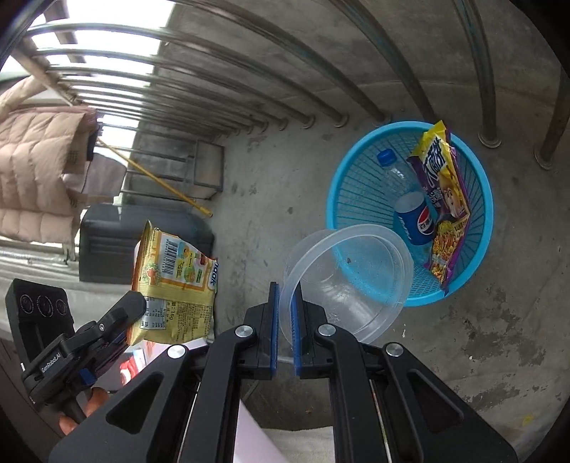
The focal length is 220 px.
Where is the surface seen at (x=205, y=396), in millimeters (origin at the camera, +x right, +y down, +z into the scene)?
(-22, 44, 46)

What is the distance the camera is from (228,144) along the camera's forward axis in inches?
48.07

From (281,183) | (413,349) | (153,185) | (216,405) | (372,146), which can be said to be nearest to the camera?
(216,405)

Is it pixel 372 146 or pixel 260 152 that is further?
pixel 260 152

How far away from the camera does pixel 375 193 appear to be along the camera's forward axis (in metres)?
0.366

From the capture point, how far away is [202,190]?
119.7 centimetres

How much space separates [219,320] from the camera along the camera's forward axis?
113.3cm

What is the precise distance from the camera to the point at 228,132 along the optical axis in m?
1.238

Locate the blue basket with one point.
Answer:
(477, 228)

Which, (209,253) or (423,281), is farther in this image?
(209,253)

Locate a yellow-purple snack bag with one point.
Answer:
(442, 192)

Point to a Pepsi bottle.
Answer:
(410, 210)

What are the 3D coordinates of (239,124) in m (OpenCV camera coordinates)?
(-0.219, -0.563, 0.997)

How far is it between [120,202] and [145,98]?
2.721ft

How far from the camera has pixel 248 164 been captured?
992mm

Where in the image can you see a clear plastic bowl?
(349, 278)

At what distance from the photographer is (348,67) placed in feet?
1.508

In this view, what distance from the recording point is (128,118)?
1.019 metres

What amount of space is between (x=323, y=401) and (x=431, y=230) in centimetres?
61.3

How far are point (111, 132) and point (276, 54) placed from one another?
132.4 centimetres

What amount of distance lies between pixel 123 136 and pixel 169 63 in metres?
0.998
